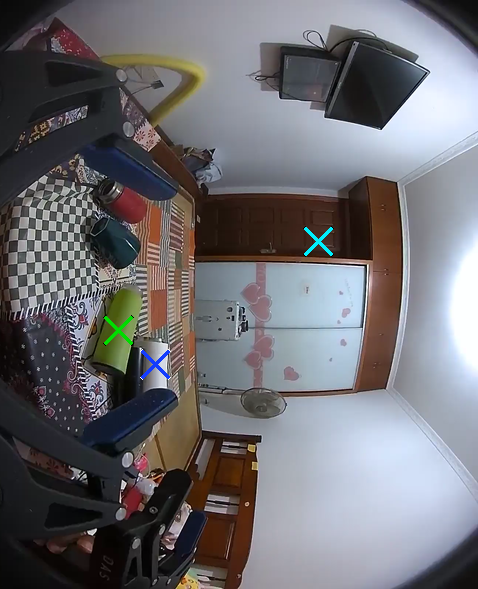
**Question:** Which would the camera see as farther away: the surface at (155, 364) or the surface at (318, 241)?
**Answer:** The surface at (318, 241) is the more distant one.

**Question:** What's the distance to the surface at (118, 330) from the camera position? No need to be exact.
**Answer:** The surface at (118, 330) sits about 0.4 m away.

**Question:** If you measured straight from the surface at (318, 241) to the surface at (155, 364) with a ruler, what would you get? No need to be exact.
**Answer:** About 2.8 m, straight-line.

